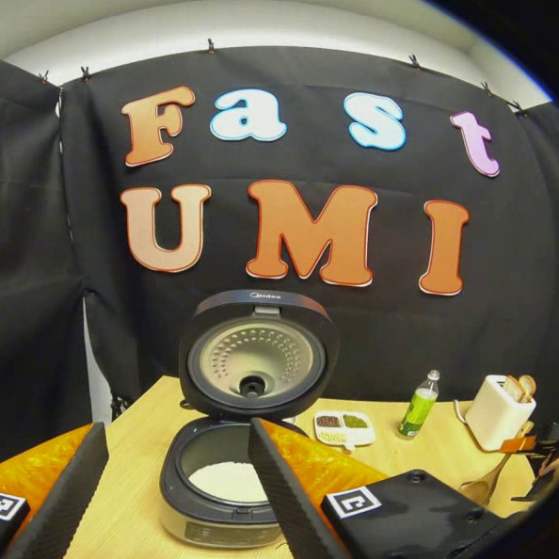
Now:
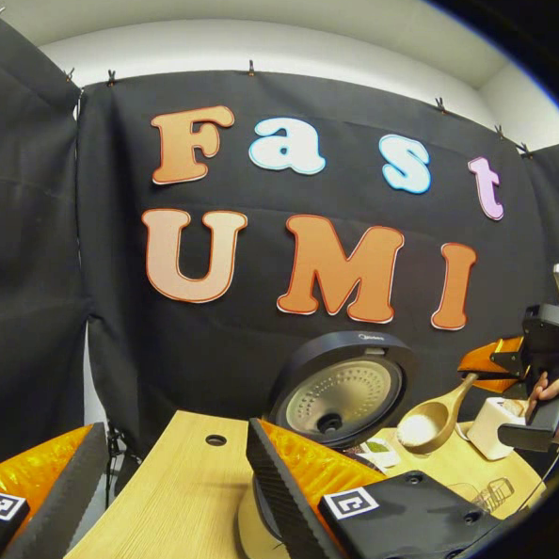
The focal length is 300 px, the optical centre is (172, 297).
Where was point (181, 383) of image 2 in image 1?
[171, 351]
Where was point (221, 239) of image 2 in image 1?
[189, 211]
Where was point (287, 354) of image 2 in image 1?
hidden
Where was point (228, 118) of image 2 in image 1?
[189, 97]
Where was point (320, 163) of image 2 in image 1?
[281, 128]
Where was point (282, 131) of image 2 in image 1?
[242, 102]
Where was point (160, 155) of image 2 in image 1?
[131, 140]
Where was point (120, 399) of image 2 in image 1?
[120, 368]
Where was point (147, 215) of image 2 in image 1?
[124, 195]
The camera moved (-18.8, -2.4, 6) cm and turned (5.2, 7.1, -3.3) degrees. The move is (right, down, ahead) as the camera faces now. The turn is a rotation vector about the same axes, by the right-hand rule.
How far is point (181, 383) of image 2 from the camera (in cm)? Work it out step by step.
Same point in image 1: (171, 351)
Lens distortion: too large to triangulate
Depth by eye: about 96.3 cm
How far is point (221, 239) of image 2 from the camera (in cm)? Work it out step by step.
Same point in image 1: (189, 211)
Lens distortion: too large to triangulate
Depth by eye: about 86.4 cm
